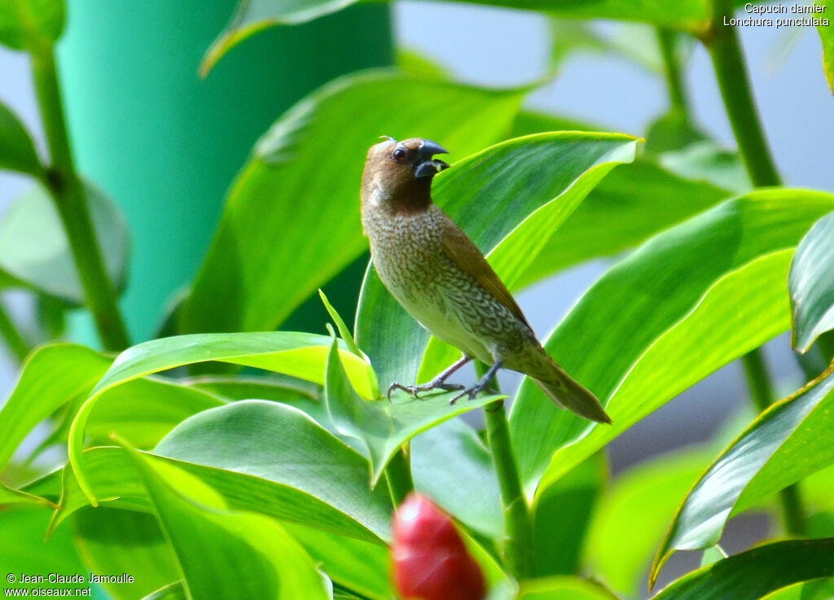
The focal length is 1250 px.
Question: Give your best guess for how wide the broad green leaf at (x=323, y=191) is. (Unit: cm) Write numbers in words.
Answer: six centimetres

Question: Ignore everything else; how wide is the plant stem at (x=74, y=204), in cm? Write numbers in words.
Answer: one centimetre

Question: The brown bird at (x=451, y=278) — how wide is it in reality, in cm? Write numbers in words.
Answer: four centimetres

Question: In this image, which is closer: the plant stem at (x=74, y=204) or the brown bird at (x=451, y=278)?
Answer: the brown bird

Question: Could you estimate how far the broad green leaf at (x=323, y=191) is from the camera, in cm? Write numbers in words.
Answer: forty-eight centimetres

